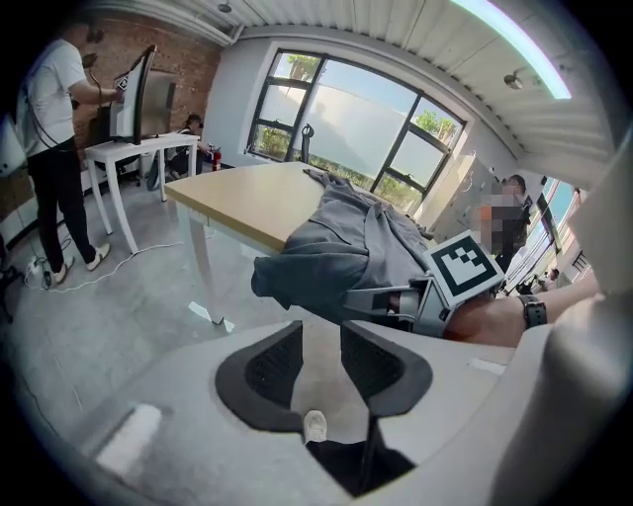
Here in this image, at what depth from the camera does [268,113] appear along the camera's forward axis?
6.885ft

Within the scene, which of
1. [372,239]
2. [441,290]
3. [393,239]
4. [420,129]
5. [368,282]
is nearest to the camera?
[441,290]

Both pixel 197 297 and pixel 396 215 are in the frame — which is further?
pixel 197 297

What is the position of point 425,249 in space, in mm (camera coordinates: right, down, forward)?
(389, 4, 473)

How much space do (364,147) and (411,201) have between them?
4.245 feet

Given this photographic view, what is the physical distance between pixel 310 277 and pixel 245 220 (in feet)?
0.542

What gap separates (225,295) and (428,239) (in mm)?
1241

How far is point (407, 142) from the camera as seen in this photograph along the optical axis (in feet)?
6.342

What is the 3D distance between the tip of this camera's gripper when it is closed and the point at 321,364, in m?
0.869

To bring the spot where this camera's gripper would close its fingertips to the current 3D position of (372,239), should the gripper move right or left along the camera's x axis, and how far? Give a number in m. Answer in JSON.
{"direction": "right", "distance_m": 0.121}

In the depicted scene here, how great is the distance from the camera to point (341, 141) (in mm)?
2201

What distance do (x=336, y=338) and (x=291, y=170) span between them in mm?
1035

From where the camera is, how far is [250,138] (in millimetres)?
2363

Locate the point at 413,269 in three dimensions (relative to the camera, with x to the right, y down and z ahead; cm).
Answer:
(24.3, 5.3, 34.0)

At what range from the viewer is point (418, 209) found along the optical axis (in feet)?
7.694

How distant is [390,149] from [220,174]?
2.667m

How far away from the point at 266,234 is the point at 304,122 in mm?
2865

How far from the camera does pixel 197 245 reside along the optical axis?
387 millimetres

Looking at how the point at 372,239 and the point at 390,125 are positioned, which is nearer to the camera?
the point at 372,239

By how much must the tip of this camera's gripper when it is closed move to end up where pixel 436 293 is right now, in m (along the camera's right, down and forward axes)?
(0.108, -0.010, 0.010)

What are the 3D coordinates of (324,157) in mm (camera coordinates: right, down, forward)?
(118, -1620, 2411)

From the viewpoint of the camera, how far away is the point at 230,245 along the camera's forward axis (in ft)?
3.864

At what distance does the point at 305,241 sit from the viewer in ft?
0.860

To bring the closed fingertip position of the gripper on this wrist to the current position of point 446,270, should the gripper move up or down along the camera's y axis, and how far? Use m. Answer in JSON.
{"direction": "up", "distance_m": 0.032}

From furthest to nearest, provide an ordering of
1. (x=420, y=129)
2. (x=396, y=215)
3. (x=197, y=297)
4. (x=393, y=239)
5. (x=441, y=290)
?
(x=420, y=129)
(x=197, y=297)
(x=396, y=215)
(x=393, y=239)
(x=441, y=290)

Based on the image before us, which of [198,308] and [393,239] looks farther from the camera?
[198,308]

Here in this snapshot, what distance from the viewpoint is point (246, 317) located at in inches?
31.52
